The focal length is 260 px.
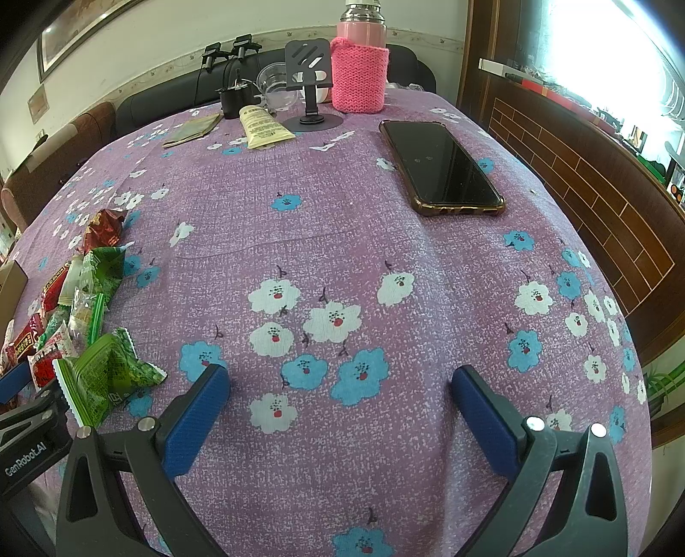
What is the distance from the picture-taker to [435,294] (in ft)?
0.425

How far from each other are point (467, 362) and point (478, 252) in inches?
2.94

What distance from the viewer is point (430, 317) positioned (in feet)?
0.402

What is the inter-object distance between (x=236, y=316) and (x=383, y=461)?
3.85 inches

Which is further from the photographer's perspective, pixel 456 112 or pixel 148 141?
pixel 148 141

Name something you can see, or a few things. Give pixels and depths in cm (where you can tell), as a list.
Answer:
- black phone stand (310, 86): 25.6 cm
- clear cup (274, 84)
- green pouch (102, 377)
- pink-sleeved flask (359, 72): 25.1 cm
- cream tube (261, 127): 25.4 cm

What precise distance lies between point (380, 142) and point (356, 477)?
0.883 ft

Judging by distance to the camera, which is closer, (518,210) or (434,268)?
(434,268)

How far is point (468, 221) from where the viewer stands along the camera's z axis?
6.48 inches

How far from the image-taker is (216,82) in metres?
0.900

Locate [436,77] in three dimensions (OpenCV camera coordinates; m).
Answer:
(0.555, -1.235, 1.084)

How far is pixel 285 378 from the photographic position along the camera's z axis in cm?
10.9

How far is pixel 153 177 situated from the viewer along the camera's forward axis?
0.771ft

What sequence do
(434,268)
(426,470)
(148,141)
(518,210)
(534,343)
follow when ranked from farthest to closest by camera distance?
(148,141) > (518,210) > (434,268) > (534,343) > (426,470)

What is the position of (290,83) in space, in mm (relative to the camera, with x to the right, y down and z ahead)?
(-64, -254, 247)

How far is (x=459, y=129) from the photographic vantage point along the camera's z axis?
0.250 meters

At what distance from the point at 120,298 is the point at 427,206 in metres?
0.224

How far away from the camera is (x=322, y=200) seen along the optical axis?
18.3 centimetres
